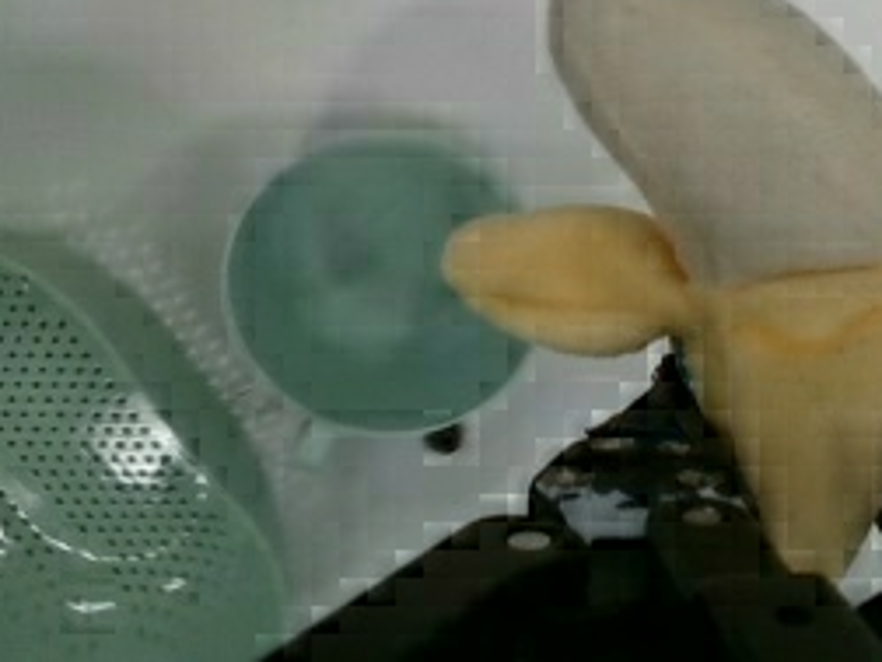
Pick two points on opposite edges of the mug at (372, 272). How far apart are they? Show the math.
Physical span ≈ 11.8 cm
Edges: (360, 143), (387, 428)
Span in the image = √((387 − 360)² + (428 − 143)²) = 286 px
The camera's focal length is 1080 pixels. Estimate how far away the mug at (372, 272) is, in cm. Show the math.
Distance from the camera = focal length × physical span ÷ span in the image = 1080 × 11.8 ÷ 286 = 44.6 cm
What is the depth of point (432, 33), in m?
0.446
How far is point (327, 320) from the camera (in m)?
0.446
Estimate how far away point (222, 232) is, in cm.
44.4
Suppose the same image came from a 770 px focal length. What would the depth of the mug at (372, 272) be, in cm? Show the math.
Distance from the camera = focal length × physical span ÷ span in the image = 770 × 11.8 ÷ 286 = 31.8 cm
